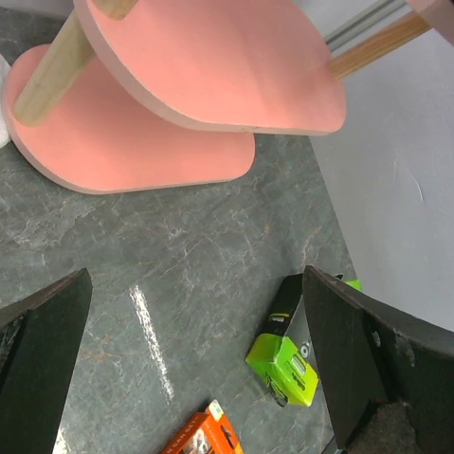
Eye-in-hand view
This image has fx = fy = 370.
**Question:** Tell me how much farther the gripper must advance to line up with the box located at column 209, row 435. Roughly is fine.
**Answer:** 7 millimeters.

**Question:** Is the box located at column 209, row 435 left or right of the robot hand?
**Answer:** Right.

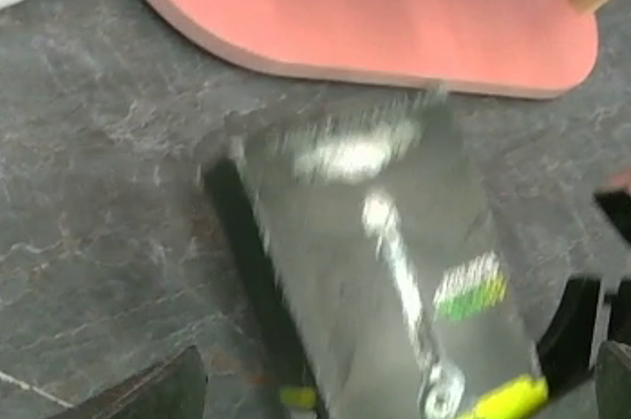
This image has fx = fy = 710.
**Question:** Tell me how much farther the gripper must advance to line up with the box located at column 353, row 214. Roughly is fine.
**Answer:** 116 millimeters.

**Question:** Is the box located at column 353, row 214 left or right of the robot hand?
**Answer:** Left.

